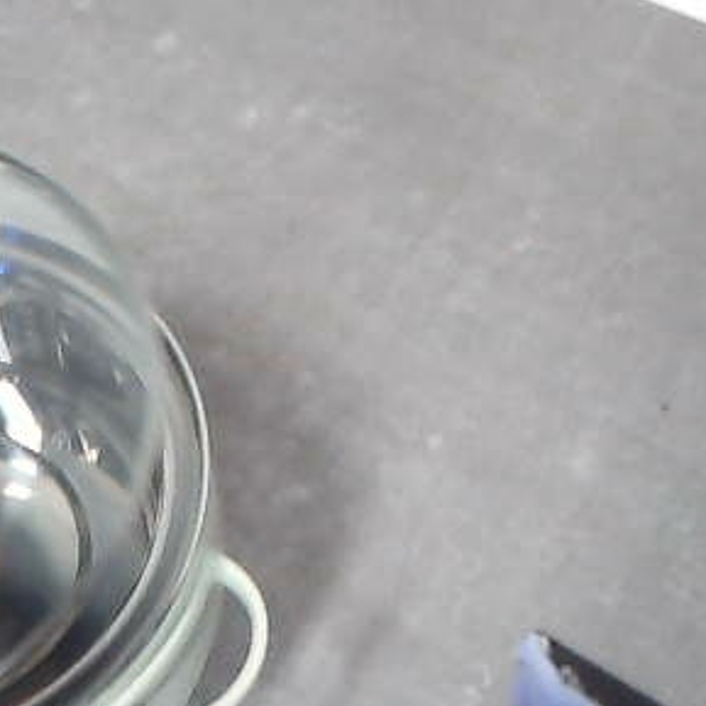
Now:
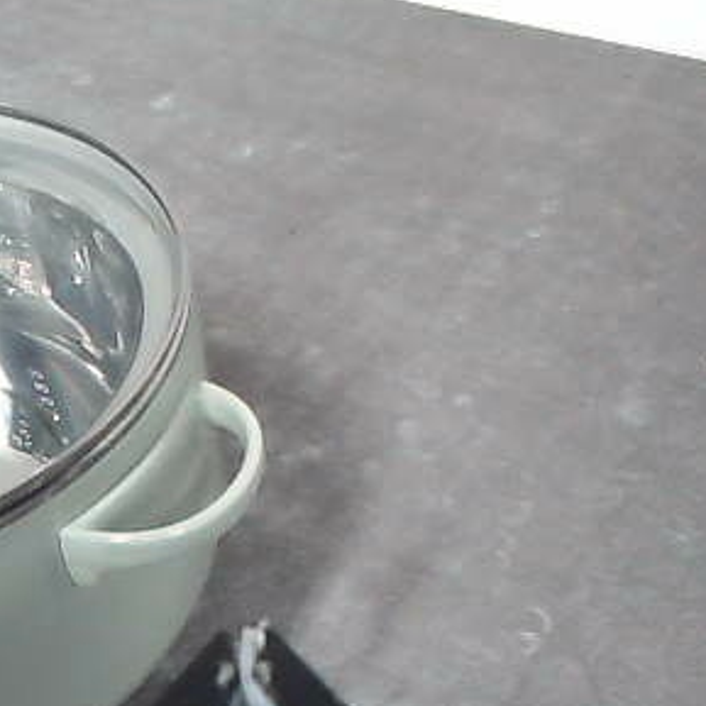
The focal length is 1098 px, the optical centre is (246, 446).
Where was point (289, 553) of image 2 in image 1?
[276, 598]
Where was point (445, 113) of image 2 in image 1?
[448, 79]
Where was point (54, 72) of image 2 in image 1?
out of view
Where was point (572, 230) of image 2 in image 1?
[556, 245]
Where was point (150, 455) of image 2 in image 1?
[173, 629]
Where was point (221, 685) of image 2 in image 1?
on the gripper
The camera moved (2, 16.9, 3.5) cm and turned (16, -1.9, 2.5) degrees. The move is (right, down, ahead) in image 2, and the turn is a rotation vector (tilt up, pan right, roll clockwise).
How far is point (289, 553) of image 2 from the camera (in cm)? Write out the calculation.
Same point in image 1: (276, 598)
Lens distortion: small
Without the rotation = (276, 598) rotated by (-16, 1.9, -2.5) degrees = (331, 930)
Shift in y = 930 − 553 = 377 px
Pixels from centre = 930 − 446 = 484 px
Depth = (focal length × move down − pixels from centre × move ahead) / shift = (1098 × 16.9 − 484 × 3.5) / 377 = (18556.2 − 1694) / 377 = 16862.2 / 377 = 44.7 cm
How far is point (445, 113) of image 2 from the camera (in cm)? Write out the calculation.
Same point in image 1: (448, 79)
Lens distortion: small
Without the rotation = (448, 79) rotated by (-16, 1.9, -2.5) degrees = (466, 388)
Shift in y = 388 − 113 = 275 px
Pixels from centre = 388 − 446 = -58 px
Depth = (focal length × move down − pixels from centre × move ahead) / shift = (1098 × 16.9 − (-58) × 3.5) / 275 = (18556.2 − (-203)) / 275 = 18759.2 / 275 = 68.2 cm
